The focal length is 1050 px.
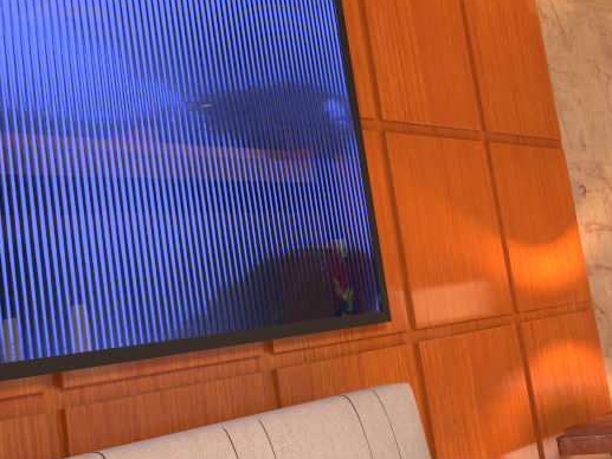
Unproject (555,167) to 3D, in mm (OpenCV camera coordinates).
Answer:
(1219, -303, 5074)

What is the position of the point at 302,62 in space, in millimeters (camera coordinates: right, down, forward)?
(-12, -575, 3573)

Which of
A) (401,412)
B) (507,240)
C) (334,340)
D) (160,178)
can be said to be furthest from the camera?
(507,240)

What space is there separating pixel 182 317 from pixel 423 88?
175 cm

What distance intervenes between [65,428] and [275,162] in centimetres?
111

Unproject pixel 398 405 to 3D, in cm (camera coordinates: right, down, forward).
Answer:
(29, 54, 328)

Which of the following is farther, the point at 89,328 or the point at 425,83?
the point at 425,83

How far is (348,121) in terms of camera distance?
372cm

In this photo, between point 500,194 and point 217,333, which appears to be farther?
point 500,194

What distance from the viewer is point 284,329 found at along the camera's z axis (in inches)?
128

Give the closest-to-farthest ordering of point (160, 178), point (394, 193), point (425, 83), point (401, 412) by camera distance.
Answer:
point (160, 178) < point (401, 412) < point (394, 193) < point (425, 83)

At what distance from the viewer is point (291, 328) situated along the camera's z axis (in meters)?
3.28

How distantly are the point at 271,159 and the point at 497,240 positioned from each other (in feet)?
4.92

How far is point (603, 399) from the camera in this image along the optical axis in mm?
4999

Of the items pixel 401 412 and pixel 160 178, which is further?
pixel 401 412

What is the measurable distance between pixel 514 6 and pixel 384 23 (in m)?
1.21

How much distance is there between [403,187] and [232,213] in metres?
1.02

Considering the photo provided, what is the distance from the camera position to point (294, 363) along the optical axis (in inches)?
133

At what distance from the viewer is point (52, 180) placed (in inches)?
106

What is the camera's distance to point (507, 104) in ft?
15.7

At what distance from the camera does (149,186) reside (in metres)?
2.94

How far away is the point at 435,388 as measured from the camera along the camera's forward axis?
3.94 metres

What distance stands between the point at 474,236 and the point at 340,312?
1.07 m
